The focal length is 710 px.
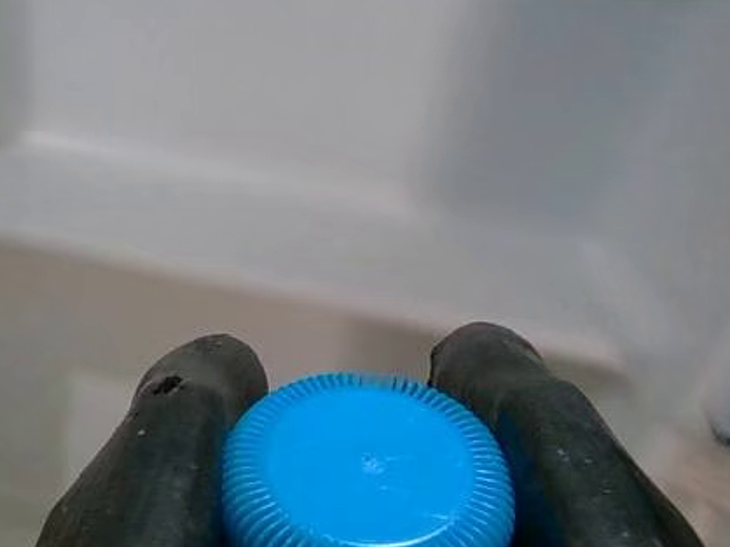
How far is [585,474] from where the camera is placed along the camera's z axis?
2.54 inches

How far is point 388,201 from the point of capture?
285 millimetres

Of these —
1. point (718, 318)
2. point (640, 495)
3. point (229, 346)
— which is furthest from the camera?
point (718, 318)

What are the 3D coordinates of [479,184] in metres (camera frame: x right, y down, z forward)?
(0.044, -0.034, 0.285)

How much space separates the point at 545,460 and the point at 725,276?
0.188 m

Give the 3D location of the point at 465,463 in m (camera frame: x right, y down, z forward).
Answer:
(0.010, 0.019, 0.070)

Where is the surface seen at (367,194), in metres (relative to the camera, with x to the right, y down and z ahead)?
(0.000, -0.031, 0.284)

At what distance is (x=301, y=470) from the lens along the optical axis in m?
0.067

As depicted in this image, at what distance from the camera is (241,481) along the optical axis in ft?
0.216

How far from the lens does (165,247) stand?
237 mm

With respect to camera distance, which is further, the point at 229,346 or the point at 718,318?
the point at 718,318

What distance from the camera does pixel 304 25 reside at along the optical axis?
26.1 centimetres

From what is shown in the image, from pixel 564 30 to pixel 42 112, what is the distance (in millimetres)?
196

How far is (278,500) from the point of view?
2.52 inches

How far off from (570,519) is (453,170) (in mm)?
230

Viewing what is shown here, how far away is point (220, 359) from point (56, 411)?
0.320m

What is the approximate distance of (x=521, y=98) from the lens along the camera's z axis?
0.891 ft

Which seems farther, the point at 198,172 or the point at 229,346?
the point at 198,172

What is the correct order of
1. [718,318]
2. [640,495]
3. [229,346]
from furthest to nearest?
[718,318]
[229,346]
[640,495]

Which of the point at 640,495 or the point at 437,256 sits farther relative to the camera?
the point at 437,256

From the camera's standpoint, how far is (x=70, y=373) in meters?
0.346

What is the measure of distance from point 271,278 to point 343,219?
0.160 ft
